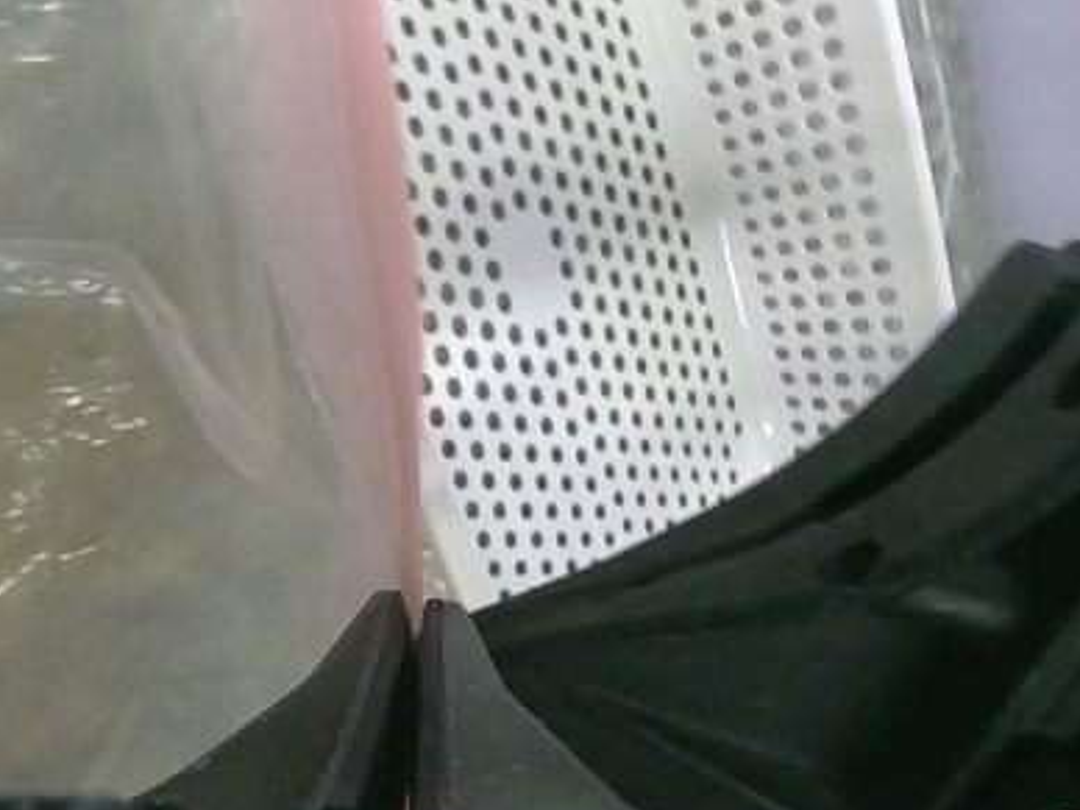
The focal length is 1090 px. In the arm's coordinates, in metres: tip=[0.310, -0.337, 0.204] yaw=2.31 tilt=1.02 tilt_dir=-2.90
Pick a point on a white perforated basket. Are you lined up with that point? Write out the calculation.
White perforated basket: pixel (675, 204)
Going straight down, the gripper lands at: (25, 532)
Error right in the image ≈ 0.243 m
Error up in the image ≈ 0.122 m
Image right, in the arm's axes = (cos(yaw), sin(yaw)) = (cos(2.31), sin(2.31)) = (-0.674, 0.739)
Image up, in the arm's axes = (-sin(yaw), cos(yaw)) = (-0.739, -0.674)
Move = error right · image right + error up · image up = 0.243 · (-0.674, 0.739) + 0.122 · (-0.739, -0.674) = (-0.254, 0.097) m
Goal = tip + move = (0.310, -0.337) + (-0.254, 0.097) = (0.056, -0.240) m
Length of the move = √((-0.254)² + 0.097²) = 0.272 m
Lined up (within 0.02 m)? 0.272 ≥ 0.02, so no
